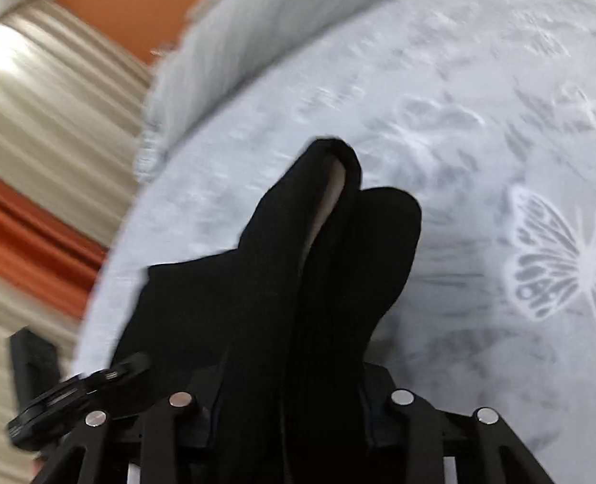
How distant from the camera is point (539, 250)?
0.12 metres

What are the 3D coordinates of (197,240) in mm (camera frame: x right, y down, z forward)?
(-139, -4, 392)

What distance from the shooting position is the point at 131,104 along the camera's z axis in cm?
166.9

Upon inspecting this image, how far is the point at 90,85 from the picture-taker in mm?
1411

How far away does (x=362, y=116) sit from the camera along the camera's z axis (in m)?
0.29

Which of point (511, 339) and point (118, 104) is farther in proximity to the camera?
point (118, 104)

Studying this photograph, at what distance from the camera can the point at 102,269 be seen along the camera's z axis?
1.28m

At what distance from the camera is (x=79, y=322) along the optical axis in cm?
111.5

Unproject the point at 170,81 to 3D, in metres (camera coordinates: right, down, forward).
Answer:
(-0.402, -0.528, 0.786)

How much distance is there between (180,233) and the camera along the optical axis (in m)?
0.45

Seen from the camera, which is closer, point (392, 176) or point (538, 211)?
point (538, 211)

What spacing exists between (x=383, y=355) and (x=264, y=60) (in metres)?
0.85

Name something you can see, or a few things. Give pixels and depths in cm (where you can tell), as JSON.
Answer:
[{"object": "butterfly-print bedspread", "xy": [532, 170], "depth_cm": 14.3}, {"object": "black pants", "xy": [321, 290]}]

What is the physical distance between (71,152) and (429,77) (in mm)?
1787

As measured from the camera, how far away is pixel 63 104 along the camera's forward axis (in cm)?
123.4

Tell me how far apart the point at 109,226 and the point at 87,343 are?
1054mm

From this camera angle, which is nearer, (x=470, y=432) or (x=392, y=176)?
(x=470, y=432)

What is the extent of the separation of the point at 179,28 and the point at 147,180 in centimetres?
148.6
